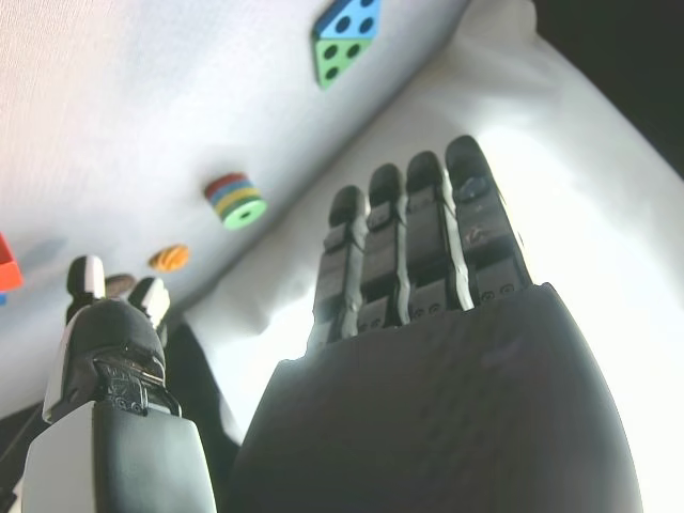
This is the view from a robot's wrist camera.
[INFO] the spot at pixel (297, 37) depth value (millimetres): 229
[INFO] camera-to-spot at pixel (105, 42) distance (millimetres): 160
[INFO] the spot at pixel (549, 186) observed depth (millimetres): 321
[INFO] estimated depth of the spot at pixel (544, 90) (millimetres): 298
